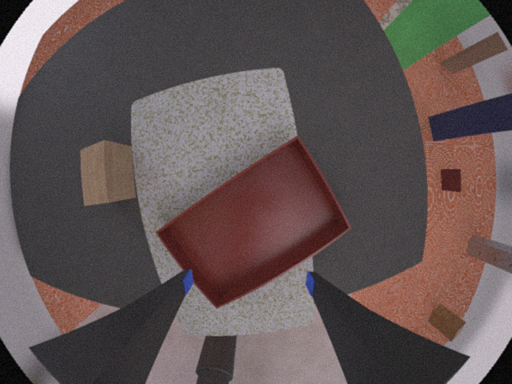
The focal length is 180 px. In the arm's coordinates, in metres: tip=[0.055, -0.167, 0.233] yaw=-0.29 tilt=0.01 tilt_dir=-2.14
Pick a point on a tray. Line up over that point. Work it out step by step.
Tray: pixel (256, 225)
Spot straight below the gripper: (251, 225)
Gap right in the picture: about 0.007 m
Gap up in the picture: about 0.001 m
Picture right, in the arm's axes = (cos(yaw), sin(yaw)) = (cos(-0.29), sin(-0.29)) = (0.958, -0.286)
Picture up, in the arm's axes = (-sin(yaw), cos(yaw)) = (0.286, 0.958)
Move = gap right * picture right + gap up * picture up = 0.007 * (0.958, -0.286) + 0.001 * (0.286, 0.958) = (0.007, -0.001) m
New position = tip + move = (0.055, -0.167) + (0.007, -0.001) = (0.062, -0.168) m
Distance to move = sqrt(0.007^2 + (-0.001)^2) = 0.007 m
Lined up before moving (within 0.02 m)? 0.007 < 0.02, so yes
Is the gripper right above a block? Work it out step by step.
Block: pixel (107, 173)
Spot straight below the gripper: (251, 225)
Gap right in the picture: about -0.189 m
Gap up in the picture: about 0.074 m
Picture right, in the arm's axes = (cos(yaw), sin(yaw)) = (cos(-0.29), sin(-0.29)) = (0.958, -0.286)
Picture up, in the arm's axes = (-sin(yaw), cos(yaw)) = (0.286, 0.958)
Move = gap right * picture right + gap up * picture up = -0.189 * (0.958, -0.286) + 0.074 * (0.286, 0.958) = (-0.160, 0.125) m
New position = tip + move = (0.055, -0.167) + (-0.160, 0.125) = (-0.105, -0.042) m
Distance to move = sqrt((-0.160)^2 + 0.125^2) = 0.203 m
Lined up (within 0.02 m)? 0.203 >= 0.02, so no
